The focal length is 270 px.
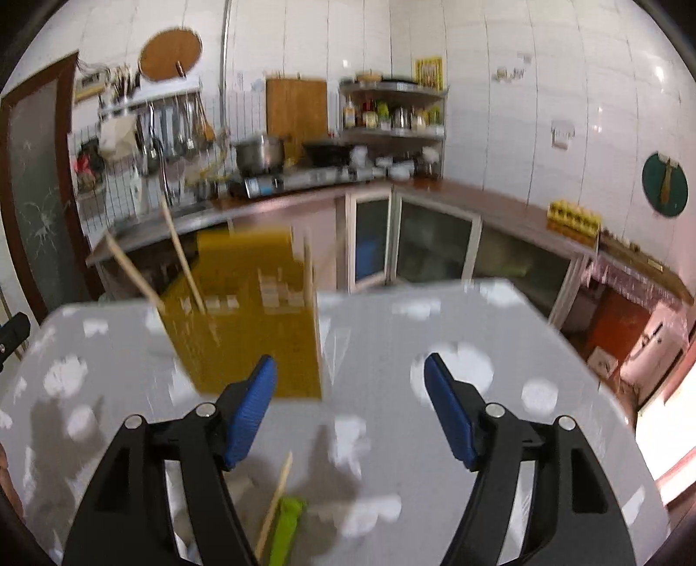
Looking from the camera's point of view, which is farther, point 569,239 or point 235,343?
point 569,239

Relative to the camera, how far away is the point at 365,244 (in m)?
1.506

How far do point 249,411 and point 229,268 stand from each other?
0.723ft

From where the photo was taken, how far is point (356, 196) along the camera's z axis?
1312 mm

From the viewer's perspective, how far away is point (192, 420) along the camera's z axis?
64 millimetres

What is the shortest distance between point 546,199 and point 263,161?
1.571 metres

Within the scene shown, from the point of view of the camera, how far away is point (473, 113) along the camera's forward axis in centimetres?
135.9

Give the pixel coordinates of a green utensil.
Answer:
[285,531]

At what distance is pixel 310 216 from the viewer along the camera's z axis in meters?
1.260

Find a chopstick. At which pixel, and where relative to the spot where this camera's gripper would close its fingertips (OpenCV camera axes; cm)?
[274, 505], offset (-6.5, 15.3, 3.8)

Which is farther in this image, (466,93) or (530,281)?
(466,93)

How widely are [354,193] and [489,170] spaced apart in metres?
0.943

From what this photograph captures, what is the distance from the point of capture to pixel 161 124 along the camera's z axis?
95.0cm

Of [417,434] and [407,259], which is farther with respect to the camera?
[407,259]

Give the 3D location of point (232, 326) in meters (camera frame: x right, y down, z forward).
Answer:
(-0.102, 0.035, 0.217)

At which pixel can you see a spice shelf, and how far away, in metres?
(392, 113), 1.605 metres

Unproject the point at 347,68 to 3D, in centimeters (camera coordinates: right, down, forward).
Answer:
(-0.9, -157.4, 146.9)

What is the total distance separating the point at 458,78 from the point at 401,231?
1198 millimetres

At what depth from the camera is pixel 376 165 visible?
6.006 feet

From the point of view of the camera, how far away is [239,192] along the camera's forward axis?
1120mm
